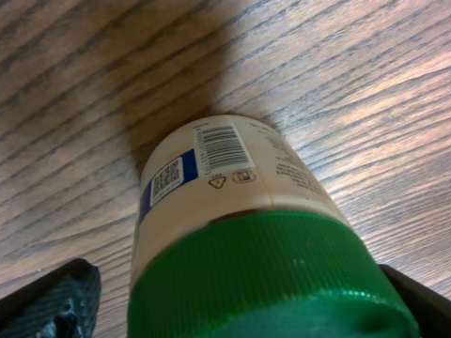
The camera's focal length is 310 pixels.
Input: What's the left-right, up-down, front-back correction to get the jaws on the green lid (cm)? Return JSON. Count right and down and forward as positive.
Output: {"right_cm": 0.8, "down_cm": -3.2, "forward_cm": -3.0}
